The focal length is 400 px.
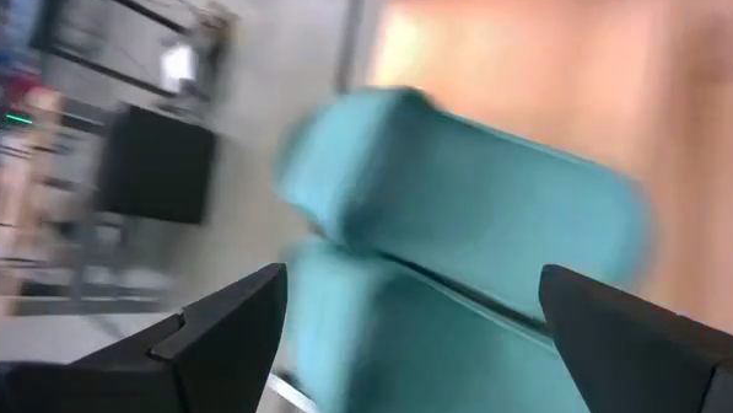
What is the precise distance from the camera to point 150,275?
2.829 meters

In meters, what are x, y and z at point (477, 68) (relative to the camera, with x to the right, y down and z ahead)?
(0.073, -0.092, 0.262)

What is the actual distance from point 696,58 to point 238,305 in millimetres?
261

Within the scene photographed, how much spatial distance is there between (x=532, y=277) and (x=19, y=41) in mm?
3036

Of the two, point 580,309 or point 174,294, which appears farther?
point 174,294

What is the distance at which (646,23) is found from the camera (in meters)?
0.200

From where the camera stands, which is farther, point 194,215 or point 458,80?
point 194,215

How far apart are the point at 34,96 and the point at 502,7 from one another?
2951 millimetres

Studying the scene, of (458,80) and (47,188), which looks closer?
(458,80)

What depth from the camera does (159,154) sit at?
7.251ft

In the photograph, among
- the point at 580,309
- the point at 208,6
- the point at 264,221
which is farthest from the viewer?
the point at 208,6

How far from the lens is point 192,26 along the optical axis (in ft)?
9.495

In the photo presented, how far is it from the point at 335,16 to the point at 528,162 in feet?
6.662

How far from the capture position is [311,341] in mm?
242

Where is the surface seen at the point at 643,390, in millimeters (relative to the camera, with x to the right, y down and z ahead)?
(50, 33, 69)

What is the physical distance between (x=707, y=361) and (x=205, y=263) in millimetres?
2564

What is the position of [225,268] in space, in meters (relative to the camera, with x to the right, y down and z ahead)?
(-0.791, 0.349, 2.247)

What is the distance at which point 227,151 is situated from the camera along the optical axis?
8.000 ft

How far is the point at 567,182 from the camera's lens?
18.5cm

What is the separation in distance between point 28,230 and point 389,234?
263.7 cm

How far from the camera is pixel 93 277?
2367 millimetres

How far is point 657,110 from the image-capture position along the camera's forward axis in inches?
7.74

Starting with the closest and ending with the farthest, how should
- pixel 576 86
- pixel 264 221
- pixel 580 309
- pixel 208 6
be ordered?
pixel 580 309, pixel 576 86, pixel 264 221, pixel 208 6
